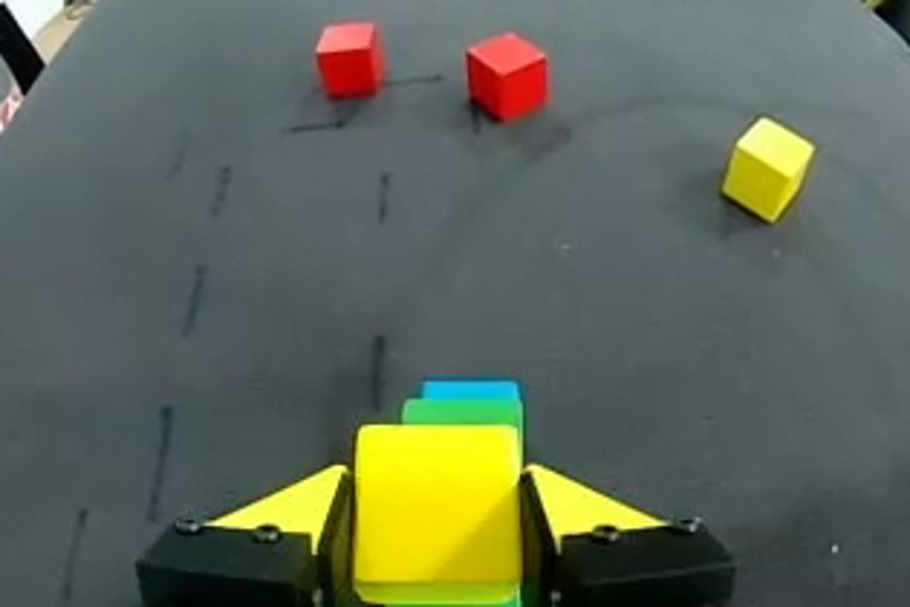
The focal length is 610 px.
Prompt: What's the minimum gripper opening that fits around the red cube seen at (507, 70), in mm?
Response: 40 millimeters

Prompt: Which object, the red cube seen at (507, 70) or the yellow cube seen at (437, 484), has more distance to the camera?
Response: the red cube

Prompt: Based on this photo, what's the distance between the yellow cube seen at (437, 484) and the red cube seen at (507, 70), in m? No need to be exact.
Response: 0.23 meters

